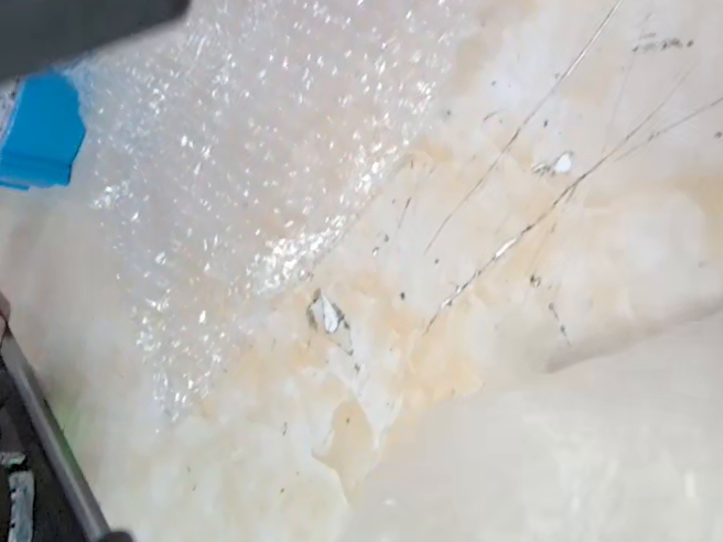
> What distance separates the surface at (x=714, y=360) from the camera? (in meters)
0.181 meters, roughly.
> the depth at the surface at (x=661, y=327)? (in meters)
About 0.192 meters from the camera.
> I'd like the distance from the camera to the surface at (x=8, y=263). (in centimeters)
Roughly 56.4 centimeters.
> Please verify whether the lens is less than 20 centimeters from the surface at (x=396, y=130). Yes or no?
no
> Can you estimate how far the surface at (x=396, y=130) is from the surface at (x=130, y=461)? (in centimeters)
21.4 centimeters or so.
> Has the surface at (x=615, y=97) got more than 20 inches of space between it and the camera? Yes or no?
no
